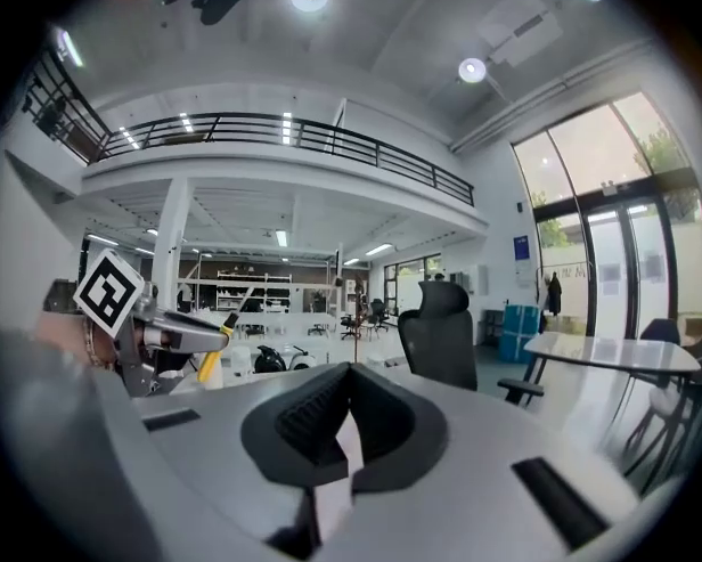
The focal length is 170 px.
Query: What's the camera depth reading for the point at column 389, row 156 in m?
Result: 2.71 m
Query: Is the point at column 210, row 202 located more distant from the camera compared to the point at column 380, row 320? Return a boolean.
Result: false
Query: Which one is deeper in the image, the point at column 423, row 177 or the point at column 361, row 193?
Result: the point at column 423, row 177
